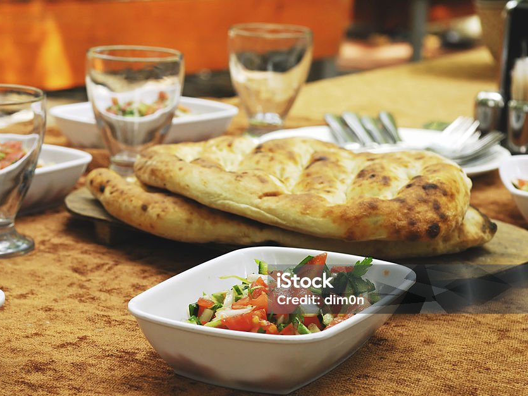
Based on this photo, what's the distance between the white square bowl @ <254, 348> and the flatbread @ <255, 233>? Reply in plain English.
Straight line: 188 millimetres.
At what distance from the camera does the flatbread @ <255, 233> appear? Reply in plain English.
Approximately 871 millimetres.
In this picture, how far from the camera is the white square bowl @ <254, 348>? Reply in plain English.
Roughly 694 millimetres.
What is the distance between the camera and the point at <460, 345>? Reply in plain English.
Roughly 790 millimetres from the viewpoint.
